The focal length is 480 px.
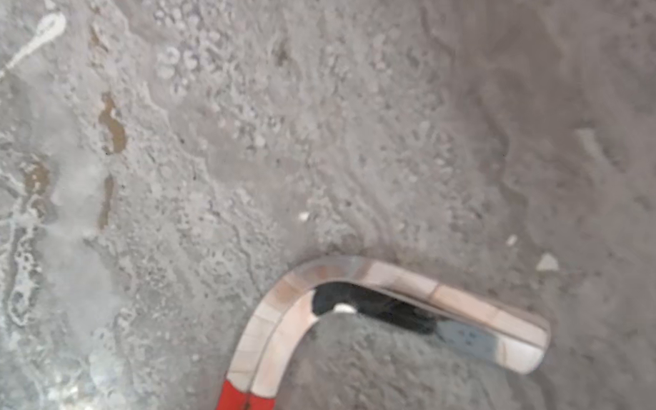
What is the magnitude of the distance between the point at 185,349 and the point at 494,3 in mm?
86

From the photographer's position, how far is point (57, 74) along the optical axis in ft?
0.31

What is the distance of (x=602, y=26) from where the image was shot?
109 millimetres

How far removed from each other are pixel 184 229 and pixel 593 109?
0.260ft

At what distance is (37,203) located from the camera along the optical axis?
92 millimetres

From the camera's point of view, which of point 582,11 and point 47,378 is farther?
point 582,11

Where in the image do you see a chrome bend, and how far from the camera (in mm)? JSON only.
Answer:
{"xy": [279, 316], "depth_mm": 96}

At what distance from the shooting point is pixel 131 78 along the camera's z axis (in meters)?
0.10

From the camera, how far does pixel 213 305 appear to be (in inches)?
3.75

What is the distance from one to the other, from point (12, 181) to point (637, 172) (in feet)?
0.40

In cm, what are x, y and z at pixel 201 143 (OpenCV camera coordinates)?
(-2.6, -1.2, 9.8)

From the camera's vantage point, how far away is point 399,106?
103 mm

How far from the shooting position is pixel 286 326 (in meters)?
0.10

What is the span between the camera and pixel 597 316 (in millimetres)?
105

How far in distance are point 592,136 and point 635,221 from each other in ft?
0.06

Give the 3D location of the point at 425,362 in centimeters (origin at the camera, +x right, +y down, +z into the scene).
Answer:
(1.8, 3.0, 10.0)
